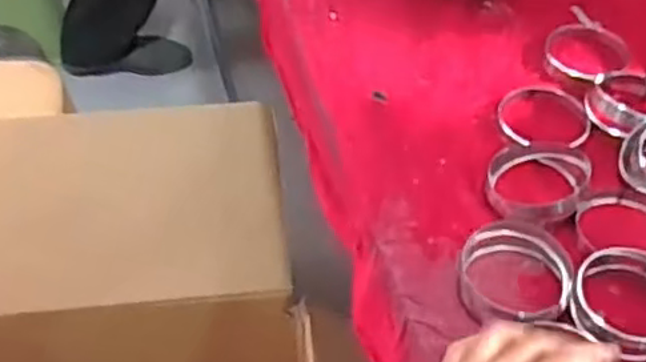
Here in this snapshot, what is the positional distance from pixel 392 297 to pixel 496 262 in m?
0.07

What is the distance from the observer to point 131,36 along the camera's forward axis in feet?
5.63

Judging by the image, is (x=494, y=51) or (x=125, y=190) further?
(x=125, y=190)

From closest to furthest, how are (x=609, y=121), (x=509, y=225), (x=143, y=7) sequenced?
(x=509, y=225) → (x=609, y=121) → (x=143, y=7)

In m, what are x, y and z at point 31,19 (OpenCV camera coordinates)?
(-0.624, -0.345, 1.783)

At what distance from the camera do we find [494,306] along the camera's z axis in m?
0.51

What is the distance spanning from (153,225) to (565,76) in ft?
1.68

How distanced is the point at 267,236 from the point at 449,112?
350 mm

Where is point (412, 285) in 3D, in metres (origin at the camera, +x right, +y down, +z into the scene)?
(0.059, 0.069, 0.529)

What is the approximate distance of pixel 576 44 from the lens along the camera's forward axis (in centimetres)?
69.2

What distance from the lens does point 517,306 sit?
20.35 inches

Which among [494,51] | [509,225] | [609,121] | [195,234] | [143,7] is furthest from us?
[143,7]

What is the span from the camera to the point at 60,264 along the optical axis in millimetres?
957

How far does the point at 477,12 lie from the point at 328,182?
0.21 m

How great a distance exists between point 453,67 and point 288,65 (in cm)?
15.9

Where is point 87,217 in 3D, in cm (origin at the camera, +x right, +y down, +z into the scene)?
(-27.9, 4.4, 96.6)

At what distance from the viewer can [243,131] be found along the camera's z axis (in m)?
0.94

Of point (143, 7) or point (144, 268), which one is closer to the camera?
point (144, 268)

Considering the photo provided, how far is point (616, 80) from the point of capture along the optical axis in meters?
0.66

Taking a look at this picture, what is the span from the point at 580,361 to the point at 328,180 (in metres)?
0.32

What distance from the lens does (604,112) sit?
24.76 inches

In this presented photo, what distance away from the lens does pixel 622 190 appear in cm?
58.4

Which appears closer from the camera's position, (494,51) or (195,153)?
(494,51)
